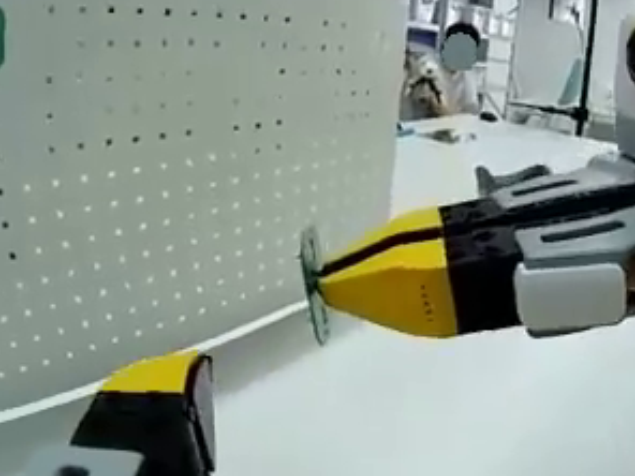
- Estimate the camera's range to the spot at pixel (479, 344). I need it in cm.
- Approx. 49.2 centimeters.
- How far does the spot at pixel (395, 37) lie from the point of view of this shot in cm?
- Approx. 51.5 centimeters.
- More than 7.1 centimeters between the camera and the spot at pixel (485, 254)?
- Yes.
- The spot at pixel (485, 254) is how far from the spot at pixel (252, 31) in cm?
- Approx. 34.7 centimeters.
- Give me the depth of the spot at pixel (458, 157). I need it in cm.
- Approx. 127.5 centimeters.
- Which sits further from the lens, the spot at pixel (252, 31) or the spot at pixel (342, 159)?
- The spot at pixel (342, 159).
- From this vantage point, how far off is the spot at pixel (134, 262) in cm?
- Approx. 39.6 centimeters.
- Determine the distance from the spot at pixel (479, 344) to the spot at pixel (395, 37). I need it in cm.
- Approx. 38.5 centimeters.
